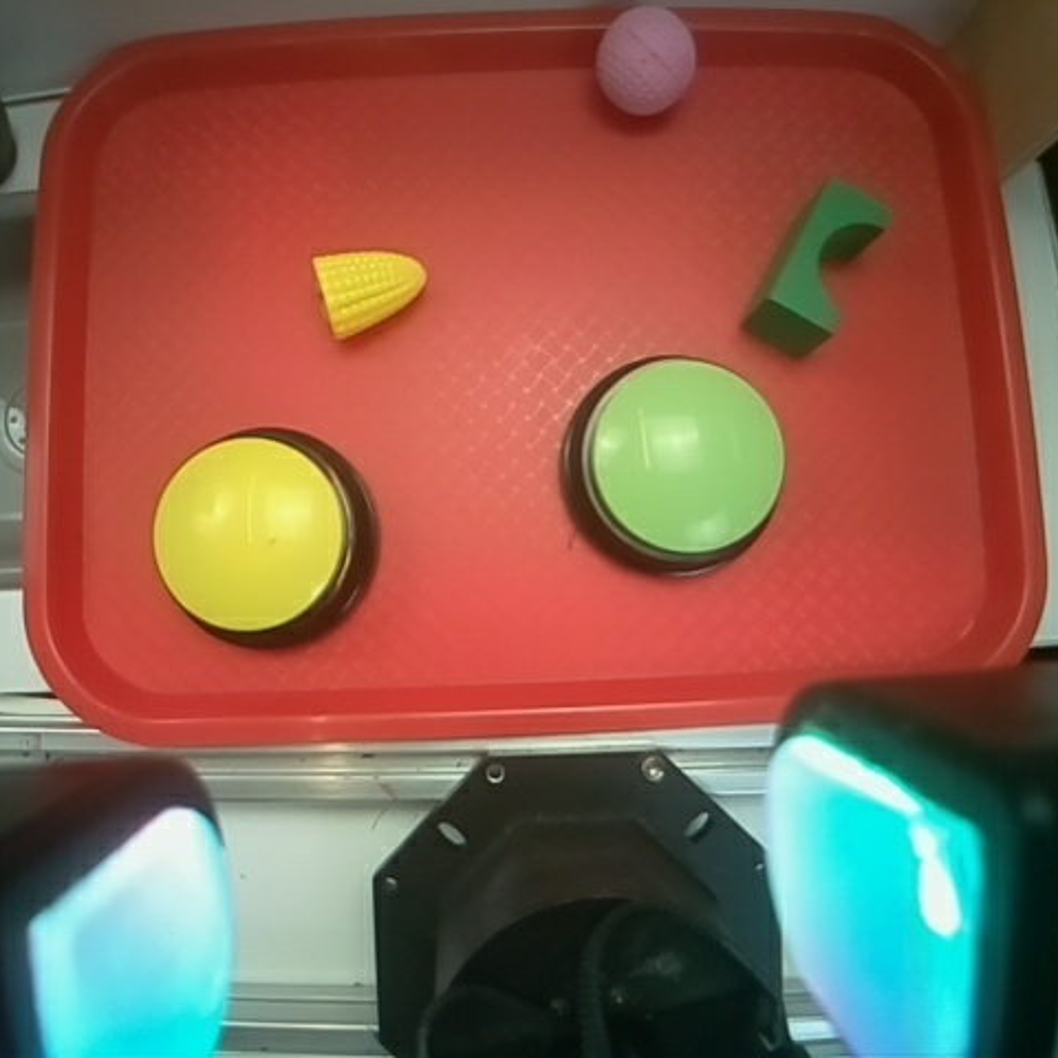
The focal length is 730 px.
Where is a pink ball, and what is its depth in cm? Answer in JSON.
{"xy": [644, 58], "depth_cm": 28.9}
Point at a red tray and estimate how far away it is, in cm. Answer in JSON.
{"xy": [80, 640], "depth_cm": 29.9}
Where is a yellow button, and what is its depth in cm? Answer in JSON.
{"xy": [258, 536], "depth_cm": 26.6}
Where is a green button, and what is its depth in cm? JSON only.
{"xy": [677, 463], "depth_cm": 27.9}
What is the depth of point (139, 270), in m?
0.315
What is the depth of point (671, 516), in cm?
27.9
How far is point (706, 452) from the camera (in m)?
0.279
